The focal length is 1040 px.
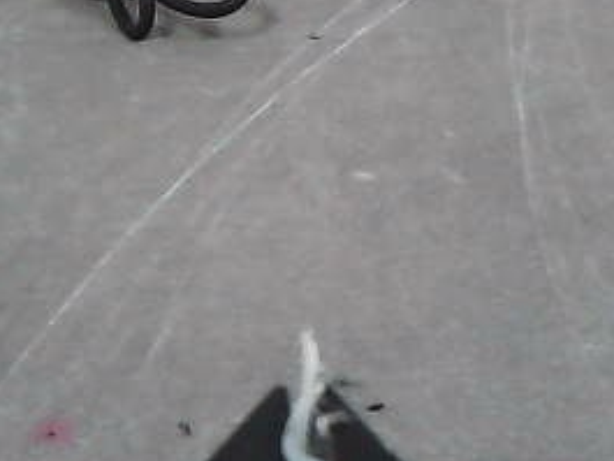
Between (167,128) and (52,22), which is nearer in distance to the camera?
(167,128)

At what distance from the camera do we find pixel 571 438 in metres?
0.276

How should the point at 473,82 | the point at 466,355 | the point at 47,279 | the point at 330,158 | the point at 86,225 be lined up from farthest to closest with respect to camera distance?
the point at 473,82, the point at 330,158, the point at 86,225, the point at 47,279, the point at 466,355

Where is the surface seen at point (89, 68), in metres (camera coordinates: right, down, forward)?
(-0.098, -0.073, 0.470)

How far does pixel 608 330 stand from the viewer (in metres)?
0.310

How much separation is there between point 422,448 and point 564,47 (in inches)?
9.83

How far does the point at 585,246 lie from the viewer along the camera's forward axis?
0.344m

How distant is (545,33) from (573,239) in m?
0.162

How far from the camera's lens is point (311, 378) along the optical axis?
280mm

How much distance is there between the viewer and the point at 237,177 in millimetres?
390

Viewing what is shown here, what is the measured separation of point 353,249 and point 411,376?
0.208 ft

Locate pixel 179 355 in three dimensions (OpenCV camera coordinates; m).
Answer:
(-0.038, 0.037, 0.309)

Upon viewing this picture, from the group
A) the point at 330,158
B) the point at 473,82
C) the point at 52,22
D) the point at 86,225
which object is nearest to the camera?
the point at 86,225

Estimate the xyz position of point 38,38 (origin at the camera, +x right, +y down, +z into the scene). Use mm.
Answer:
(-128, -92, 498)

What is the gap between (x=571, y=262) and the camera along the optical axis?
1.106 feet

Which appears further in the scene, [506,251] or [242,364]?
[506,251]

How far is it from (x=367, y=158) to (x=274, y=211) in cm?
4.8

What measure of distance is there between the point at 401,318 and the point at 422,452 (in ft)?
0.178

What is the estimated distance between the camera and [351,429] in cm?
11.2

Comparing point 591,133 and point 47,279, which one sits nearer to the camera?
point 47,279

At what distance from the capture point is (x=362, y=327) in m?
0.317

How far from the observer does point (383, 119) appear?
42.0 centimetres

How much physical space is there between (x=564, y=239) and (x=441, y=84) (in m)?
0.119
